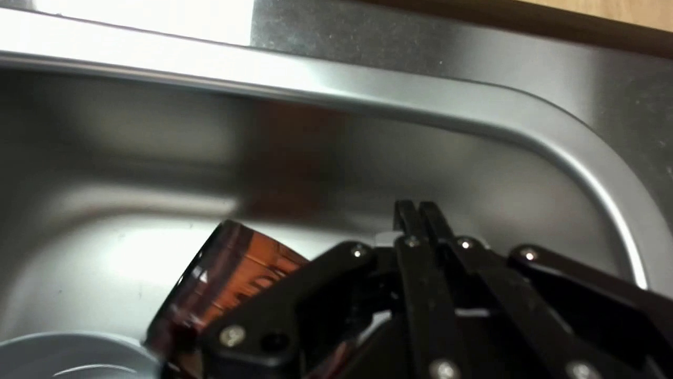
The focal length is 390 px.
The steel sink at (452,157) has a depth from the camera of 247 mm.
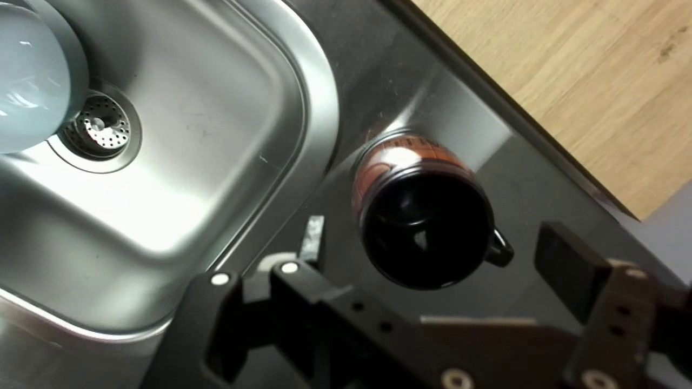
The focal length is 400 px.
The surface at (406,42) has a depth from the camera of 317 mm.
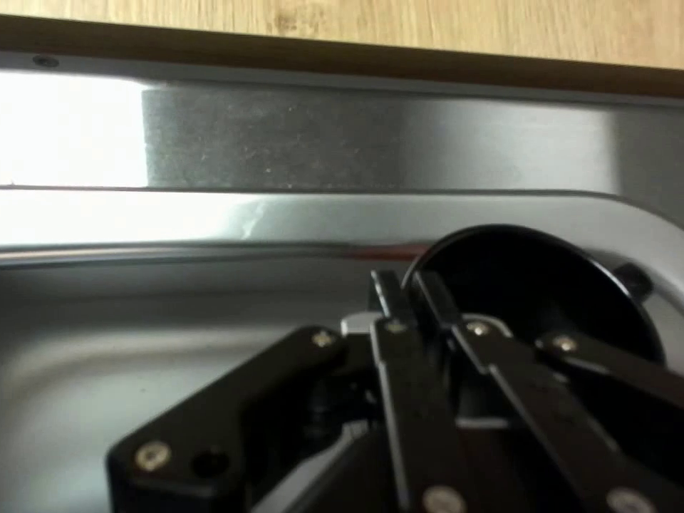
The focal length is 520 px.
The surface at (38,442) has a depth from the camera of 195 mm.
